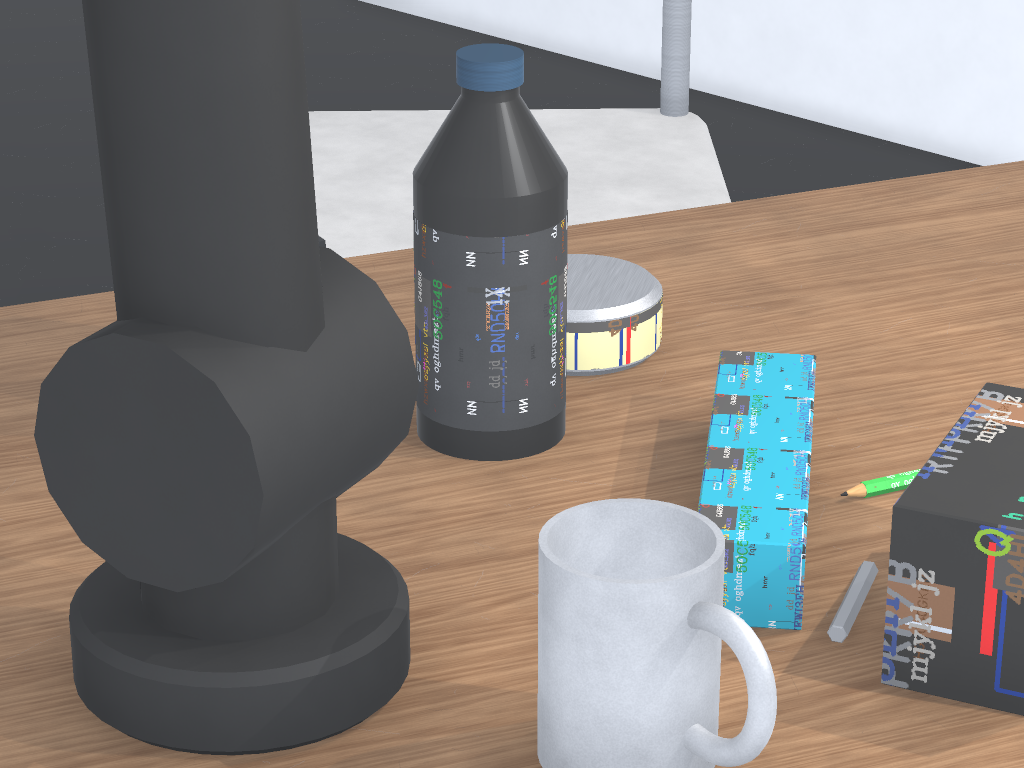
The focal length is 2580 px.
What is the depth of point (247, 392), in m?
0.90
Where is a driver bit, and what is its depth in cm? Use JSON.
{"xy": [852, 602], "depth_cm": 104.3}
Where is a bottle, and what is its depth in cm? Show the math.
Position in the image: (490, 271)
Endpoints: (490, 43), (490, 460)
Size in pixels = 460 - 43 = 417 px
Physical size ≈ 18.9 cm
Depth = focal length · physical size / size in pixels = 2580 · 18.9 / 417 = 116.9 cm
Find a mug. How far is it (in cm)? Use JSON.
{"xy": [640, 641], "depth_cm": 89.6}
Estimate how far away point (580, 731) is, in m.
0.92
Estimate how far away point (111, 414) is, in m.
0.92
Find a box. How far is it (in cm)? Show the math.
Position in the image: (761, 481)
Endpoints: (701, 486), (808, 492)
Size in pixels = √((808 - 701)² + (492 - 486)²) = 107 px
Physical size ≈ 4.4 cm
Depth = focal length · physical size / size in pixels = 2580 · 4.4 / 107 = 106.1 cm
